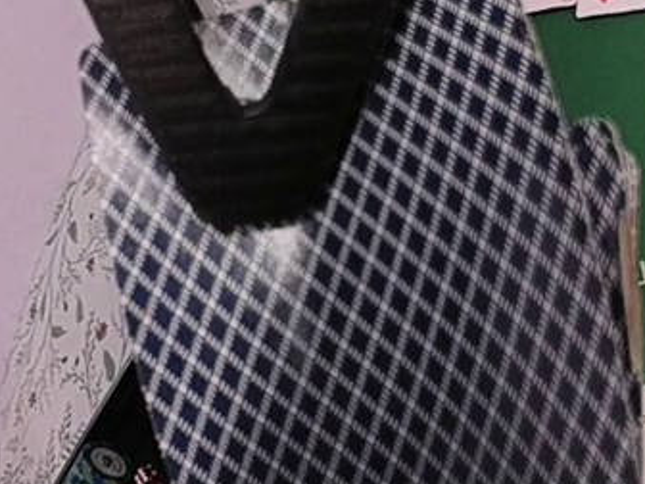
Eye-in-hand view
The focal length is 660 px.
Based on this photo, what's the distance between the point at column 411, row 317 and the point at column 503, row 47, in centimetres? No need to be exact.

3 cm

Would the point at column 66, row 194 be more than 100 cm from the camera in this shot? (yes/no)

no

depth from camera for the point at column 505, row 256
In centimetres, please. No need to be exact.

7 cm

